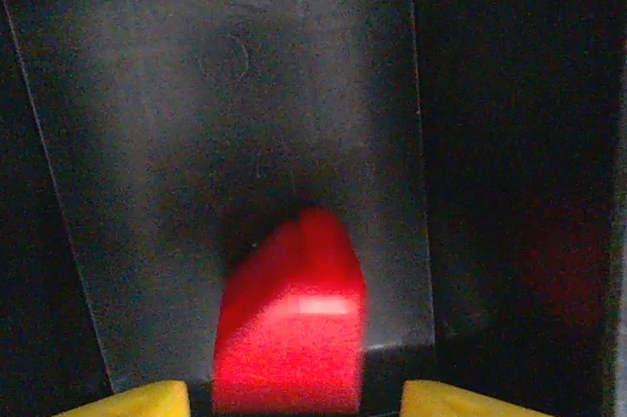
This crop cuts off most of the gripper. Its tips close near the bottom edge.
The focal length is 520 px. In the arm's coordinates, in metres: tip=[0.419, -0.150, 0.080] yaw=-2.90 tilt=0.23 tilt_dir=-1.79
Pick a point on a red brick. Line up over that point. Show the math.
Red brick: at (289, 322)
Going straight down, the gripper lands at: (287, 360)
Gap right in the picture ≈ 0.001 m
Gap up in the picture ≈ 0.008 m
Picture right, in the arm's axes = (cos(yaw), sin(yaw)) = (cos(-2.90), sin(-2.90)) = (-0.971, -0.239)
Picture up, in the arm's axes = (-sin(yaw), cos(yaw)) = (0.239, -0.971)
Move = gap right × picture right + gap up × picture up = 0.001 × (-0.971, -0.239) + 0.008 × (0.239, -0.971) = (0.001, -0.008) m
Target = tip + move = (0.419, -0.150) + (0.001, -0.008) = (0.420, -0.158) m
Distance to move = √(0.001² + (-0.008)²) = 0.008 m
Lined up before moving (within 0.02 m)? 0.008 < 0.02, so yes
